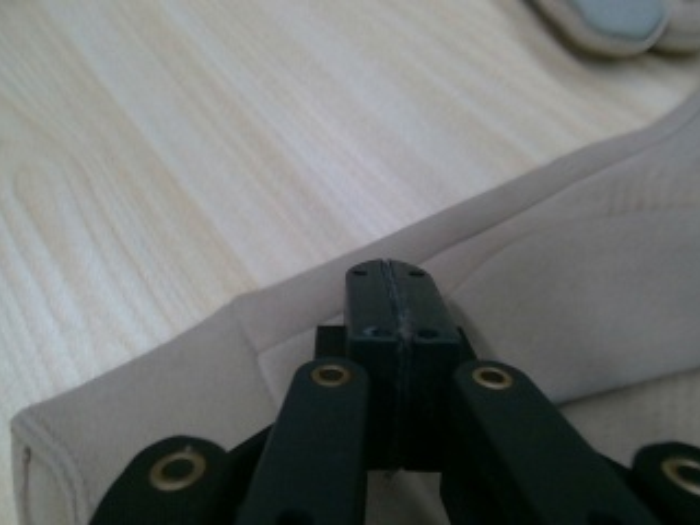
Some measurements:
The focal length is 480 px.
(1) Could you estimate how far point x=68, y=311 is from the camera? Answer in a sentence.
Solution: The camera is 124 millimeters from point x=68, y=311.
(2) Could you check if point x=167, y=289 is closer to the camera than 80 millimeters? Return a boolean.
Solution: False
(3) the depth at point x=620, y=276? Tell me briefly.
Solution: 105 millimeters.
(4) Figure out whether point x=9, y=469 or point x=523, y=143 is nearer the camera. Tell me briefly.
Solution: Should be point x=9, y=469.
